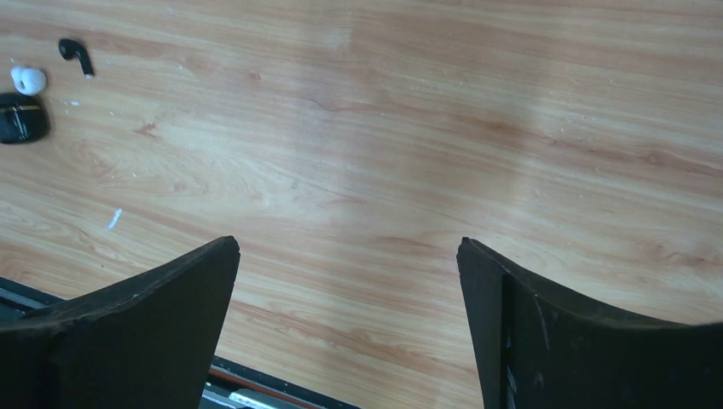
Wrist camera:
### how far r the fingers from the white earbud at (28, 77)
336 mm

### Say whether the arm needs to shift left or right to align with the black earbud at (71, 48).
left

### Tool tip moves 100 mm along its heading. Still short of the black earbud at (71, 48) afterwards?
yes

